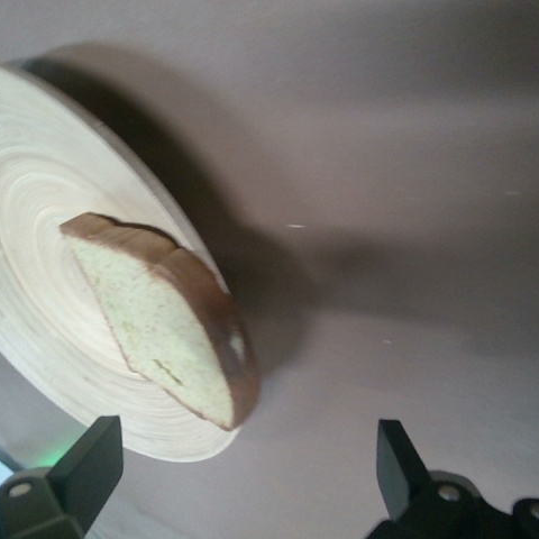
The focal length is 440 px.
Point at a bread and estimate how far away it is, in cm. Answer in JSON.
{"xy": [175, 326], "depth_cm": 21.9}
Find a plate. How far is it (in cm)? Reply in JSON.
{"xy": [16, 162], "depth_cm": 27.6}
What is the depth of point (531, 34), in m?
0.134
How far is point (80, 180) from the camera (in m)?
0.253
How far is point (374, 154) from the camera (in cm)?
17.7
